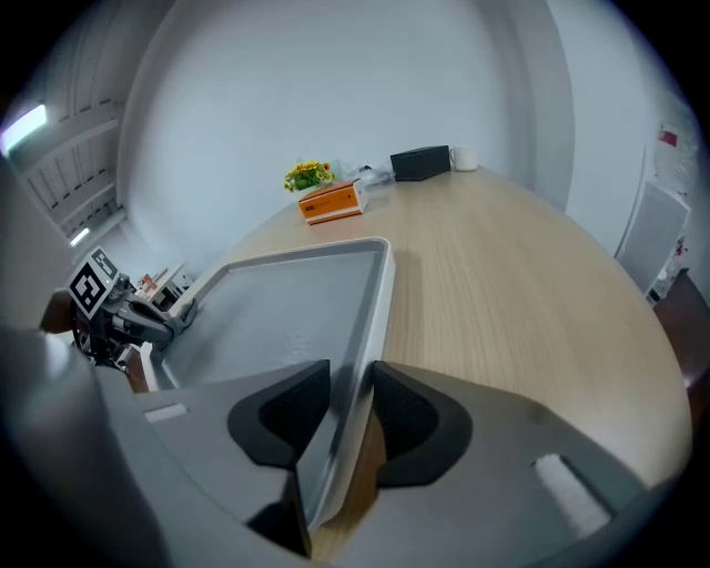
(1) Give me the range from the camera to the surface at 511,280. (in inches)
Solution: Roughly 5.3 inches.
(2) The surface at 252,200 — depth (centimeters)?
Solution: Roughly 96.5 centimeters.
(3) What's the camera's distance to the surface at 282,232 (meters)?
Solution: Roughly 0.479 meters.
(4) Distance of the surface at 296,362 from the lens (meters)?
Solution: Roughly 0.127 meters.
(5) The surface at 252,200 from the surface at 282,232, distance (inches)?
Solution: Roughly 31.0 inches.
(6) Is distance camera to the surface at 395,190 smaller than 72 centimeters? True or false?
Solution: True.
